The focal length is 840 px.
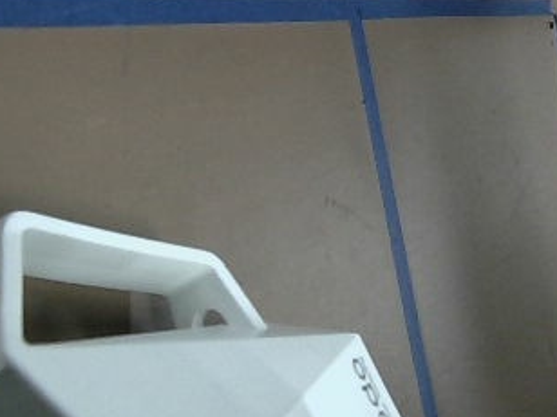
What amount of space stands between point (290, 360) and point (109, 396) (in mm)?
51

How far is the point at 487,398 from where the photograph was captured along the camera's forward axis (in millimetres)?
395

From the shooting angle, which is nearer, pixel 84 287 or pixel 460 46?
pixel 84 287

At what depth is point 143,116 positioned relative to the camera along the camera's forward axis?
0.240m

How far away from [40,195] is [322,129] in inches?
5.09

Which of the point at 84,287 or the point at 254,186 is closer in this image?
the point at 84,287

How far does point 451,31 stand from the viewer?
0.406m

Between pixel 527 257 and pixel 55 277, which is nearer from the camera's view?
pixel 55 277

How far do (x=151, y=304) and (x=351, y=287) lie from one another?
0.103m

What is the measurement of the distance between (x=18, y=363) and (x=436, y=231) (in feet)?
0.838

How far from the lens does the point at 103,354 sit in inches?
6.11

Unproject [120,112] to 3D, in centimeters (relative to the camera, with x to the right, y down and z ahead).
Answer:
(-4.4, -2.7, 23.2)

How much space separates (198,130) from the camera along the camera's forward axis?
257 mm

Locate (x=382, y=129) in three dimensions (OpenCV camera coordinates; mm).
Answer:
(43, -33, 345)

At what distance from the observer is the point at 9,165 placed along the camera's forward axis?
0.666 ft

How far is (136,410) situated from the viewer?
14.9 centimetres

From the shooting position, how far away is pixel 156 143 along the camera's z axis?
0.243 metres

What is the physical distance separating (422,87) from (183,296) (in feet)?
0.628

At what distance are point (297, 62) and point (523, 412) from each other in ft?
0.757

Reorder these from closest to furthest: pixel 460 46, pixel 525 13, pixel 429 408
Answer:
pixel 429 408 → pixel 460 46 → pixel 525 13

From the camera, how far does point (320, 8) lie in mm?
319

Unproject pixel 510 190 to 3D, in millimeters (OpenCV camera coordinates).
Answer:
(122, -9, 442)

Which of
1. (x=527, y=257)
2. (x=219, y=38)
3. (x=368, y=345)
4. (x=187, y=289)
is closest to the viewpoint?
(x=187, y=289)
